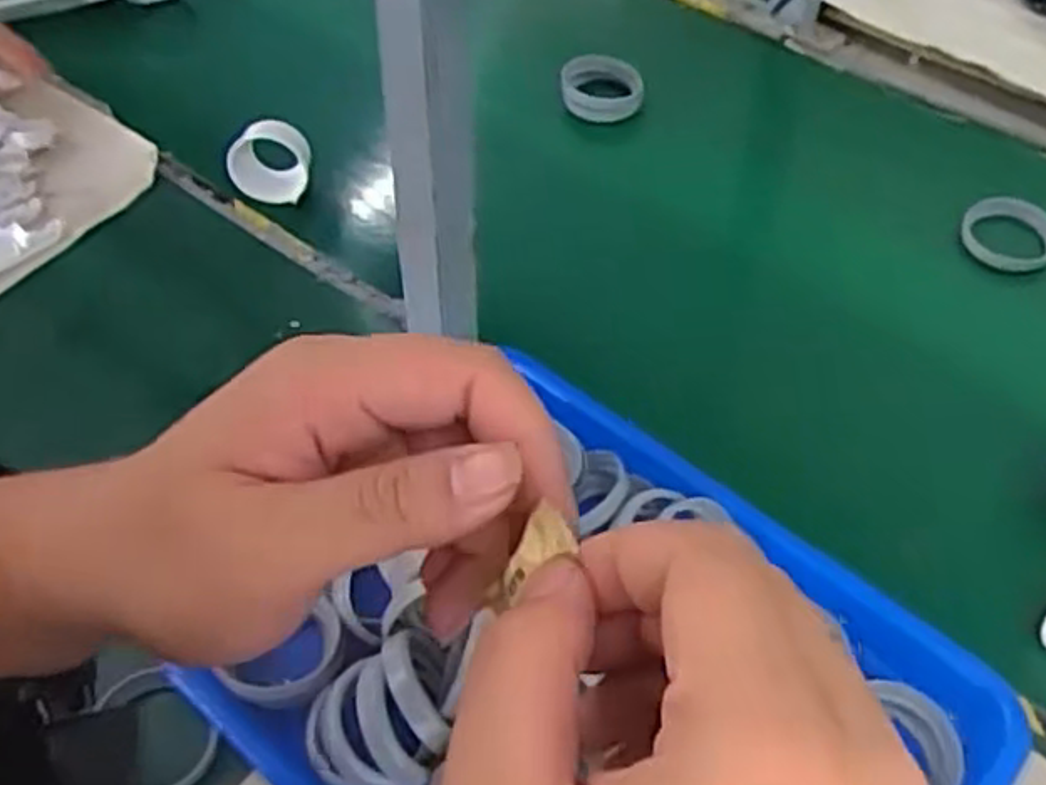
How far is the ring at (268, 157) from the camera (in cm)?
76.2
